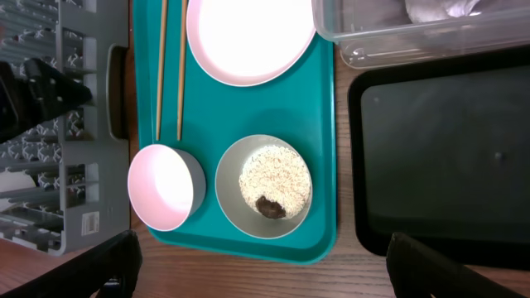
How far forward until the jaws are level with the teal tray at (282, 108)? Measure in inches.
About 10.1 inches.
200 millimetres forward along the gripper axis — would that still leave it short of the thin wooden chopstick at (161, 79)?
yes
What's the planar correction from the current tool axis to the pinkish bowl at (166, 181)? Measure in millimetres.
The gripper should go 147 millimetres to the left and 144 millimetres down.
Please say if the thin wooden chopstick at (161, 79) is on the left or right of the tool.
Should be left.
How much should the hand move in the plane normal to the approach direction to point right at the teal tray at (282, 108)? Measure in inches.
The in-plane displacement from the gripper axis to the teal tray at (282, 108) amounts to 0.9 inches to the right and 1.0 inches down.
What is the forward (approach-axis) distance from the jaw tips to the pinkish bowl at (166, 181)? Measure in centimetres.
Close to 27.6 centimetres.
